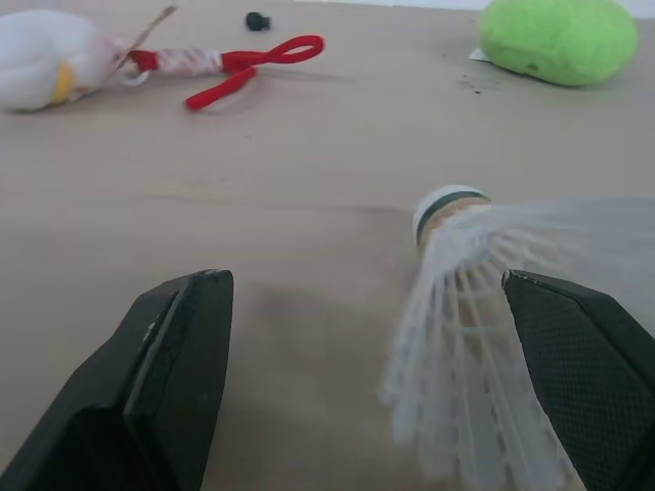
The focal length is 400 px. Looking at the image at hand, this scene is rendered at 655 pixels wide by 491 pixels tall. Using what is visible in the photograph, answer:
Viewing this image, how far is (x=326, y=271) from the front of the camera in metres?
0.132

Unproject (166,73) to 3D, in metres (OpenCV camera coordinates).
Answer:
(-0.105, -0.112, 0.256)

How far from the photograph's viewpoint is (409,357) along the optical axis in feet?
0.340

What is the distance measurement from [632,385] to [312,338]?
0.237ft

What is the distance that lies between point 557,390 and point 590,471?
1.4 centimetres

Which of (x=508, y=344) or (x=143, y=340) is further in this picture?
(x=508, y=344)

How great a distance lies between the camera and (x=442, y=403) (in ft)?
0.301

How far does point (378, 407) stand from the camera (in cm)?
9.7

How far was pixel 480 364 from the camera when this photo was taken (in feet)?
0.324

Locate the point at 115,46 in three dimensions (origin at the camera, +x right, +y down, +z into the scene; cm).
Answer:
(-11.9, -11.1, 22.0)

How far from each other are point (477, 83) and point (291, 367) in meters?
0.255

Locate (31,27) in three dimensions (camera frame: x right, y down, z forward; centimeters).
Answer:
(-14.3, -10.6, 19.1)

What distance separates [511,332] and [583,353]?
3.7 cm

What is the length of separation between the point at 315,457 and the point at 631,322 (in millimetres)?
66

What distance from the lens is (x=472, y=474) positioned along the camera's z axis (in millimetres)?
83

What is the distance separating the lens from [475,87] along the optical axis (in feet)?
0.895

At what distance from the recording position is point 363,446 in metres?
0.089

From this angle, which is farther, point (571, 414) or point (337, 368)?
point (337, 368)

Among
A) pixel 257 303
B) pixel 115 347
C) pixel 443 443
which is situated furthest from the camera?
pixel 257 303

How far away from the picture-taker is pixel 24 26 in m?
0.189

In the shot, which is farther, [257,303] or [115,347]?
[257,303]

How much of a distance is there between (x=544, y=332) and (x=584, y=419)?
0.017 metres

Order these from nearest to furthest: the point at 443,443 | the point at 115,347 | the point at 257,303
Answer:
the point at 115,347
the point at 443,443
the point at 257,303
